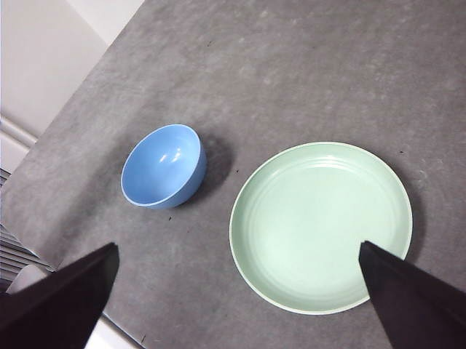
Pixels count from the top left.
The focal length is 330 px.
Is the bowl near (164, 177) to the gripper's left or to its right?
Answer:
The bowl near (164, 177)? left.
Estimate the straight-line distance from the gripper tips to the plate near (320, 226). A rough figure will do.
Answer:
Distance is 27 centimetres.
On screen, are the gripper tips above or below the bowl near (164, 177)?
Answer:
In the shot, the gripper tips are below the bowl near (164, 177).
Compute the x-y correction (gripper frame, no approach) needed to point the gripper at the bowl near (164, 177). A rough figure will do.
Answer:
It's 12 centimetres left and 12 centimetres down in the gripper's frame.
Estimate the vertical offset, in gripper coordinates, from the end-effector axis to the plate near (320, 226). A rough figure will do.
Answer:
The gripper should go 12 centimetres down.
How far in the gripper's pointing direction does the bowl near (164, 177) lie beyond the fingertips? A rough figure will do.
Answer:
That'd be 37 centimetres.
